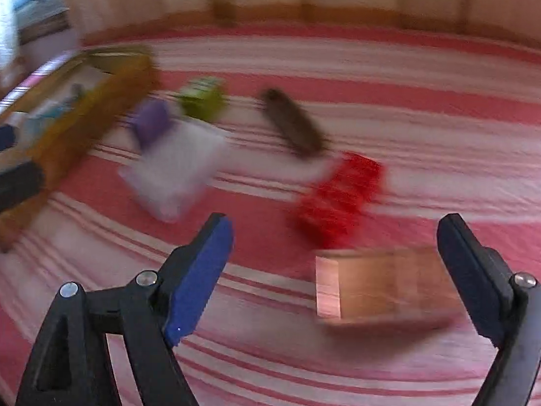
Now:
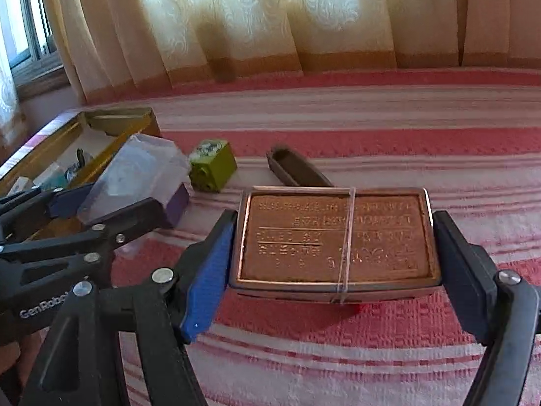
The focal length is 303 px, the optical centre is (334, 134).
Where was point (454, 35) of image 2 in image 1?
[458, 4]
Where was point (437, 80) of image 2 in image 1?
[436, 45]
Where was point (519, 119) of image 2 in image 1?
[512, 92]
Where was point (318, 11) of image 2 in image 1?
out of view
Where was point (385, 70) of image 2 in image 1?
[386, 29]
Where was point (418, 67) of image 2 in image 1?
[419, 31]
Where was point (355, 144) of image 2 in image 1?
[348, 94]
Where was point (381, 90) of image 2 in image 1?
[380, 47]
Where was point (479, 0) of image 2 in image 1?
out of view
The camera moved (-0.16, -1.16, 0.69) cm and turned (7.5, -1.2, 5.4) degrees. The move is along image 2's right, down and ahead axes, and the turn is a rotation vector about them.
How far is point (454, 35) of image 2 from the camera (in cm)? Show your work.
Same point in image 1: (458, 4)
Lens distortion: too large to triangulate
Depth ~ 42.4 cm
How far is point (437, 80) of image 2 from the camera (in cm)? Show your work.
Same point in image 1: (436, 45)
Lens distortion: too large to triangulate
Depth ~ 41.5 cm
